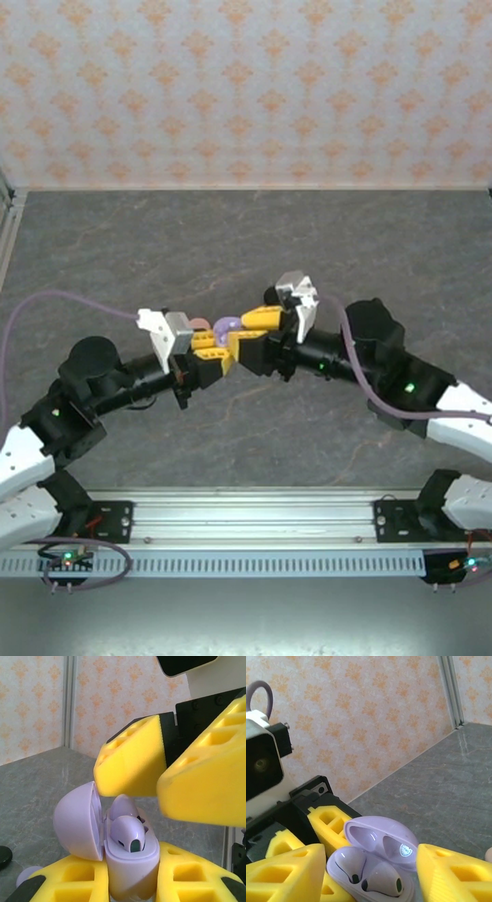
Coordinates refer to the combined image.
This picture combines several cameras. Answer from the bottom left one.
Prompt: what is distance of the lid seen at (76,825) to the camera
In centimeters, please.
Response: Approximately 7 centimeters.

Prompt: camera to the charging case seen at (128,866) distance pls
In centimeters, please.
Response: Approximately 6 centimeters.

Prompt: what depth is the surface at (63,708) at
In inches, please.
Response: Approximately 33 inches.

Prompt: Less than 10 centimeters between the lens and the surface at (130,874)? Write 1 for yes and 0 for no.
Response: 1

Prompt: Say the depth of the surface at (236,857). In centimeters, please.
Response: Approximately 47 centimeters.

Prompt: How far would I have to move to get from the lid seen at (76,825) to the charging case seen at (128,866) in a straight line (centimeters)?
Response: Approximately 2 centimeters.

